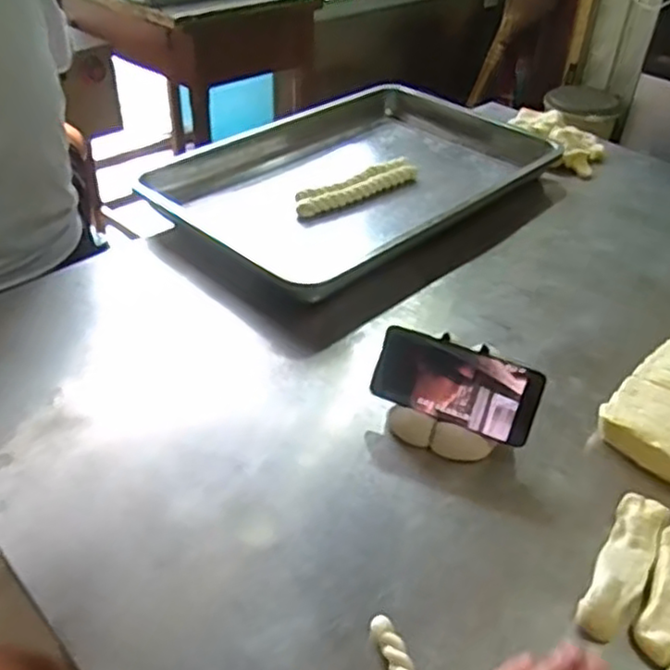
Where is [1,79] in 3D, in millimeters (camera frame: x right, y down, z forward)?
(-469, -359, 959)

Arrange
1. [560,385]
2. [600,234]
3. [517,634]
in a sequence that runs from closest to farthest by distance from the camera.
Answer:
[517,634] < [560,385] < [600,234]

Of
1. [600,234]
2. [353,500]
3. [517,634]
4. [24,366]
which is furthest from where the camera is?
[600,234]

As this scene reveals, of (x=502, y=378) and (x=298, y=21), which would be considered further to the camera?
(x=298, y=21)

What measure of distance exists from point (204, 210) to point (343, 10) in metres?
1.838

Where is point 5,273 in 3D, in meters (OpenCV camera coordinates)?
(-0.529, -0.099, 1.095)

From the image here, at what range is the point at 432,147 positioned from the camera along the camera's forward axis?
1.267m

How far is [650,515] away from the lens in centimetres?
59.1

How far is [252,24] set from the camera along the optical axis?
5.136ft

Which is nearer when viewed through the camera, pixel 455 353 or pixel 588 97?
pixel 455 353

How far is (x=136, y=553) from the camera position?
0.594m

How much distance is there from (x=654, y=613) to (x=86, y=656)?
0.441 meters

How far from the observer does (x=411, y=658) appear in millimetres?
510

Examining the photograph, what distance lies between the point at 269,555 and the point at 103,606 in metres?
0.140

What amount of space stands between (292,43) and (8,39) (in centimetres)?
84.6

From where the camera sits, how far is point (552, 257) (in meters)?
0.939

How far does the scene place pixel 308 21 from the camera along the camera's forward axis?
1.639 metres

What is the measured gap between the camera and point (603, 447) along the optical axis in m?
0.695

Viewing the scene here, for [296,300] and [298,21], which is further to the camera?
[298,21]

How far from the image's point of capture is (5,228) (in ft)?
3.503

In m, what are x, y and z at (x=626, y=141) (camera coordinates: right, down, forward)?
(1.074, -0.713, 2.510)

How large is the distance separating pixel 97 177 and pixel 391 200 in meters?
1.805
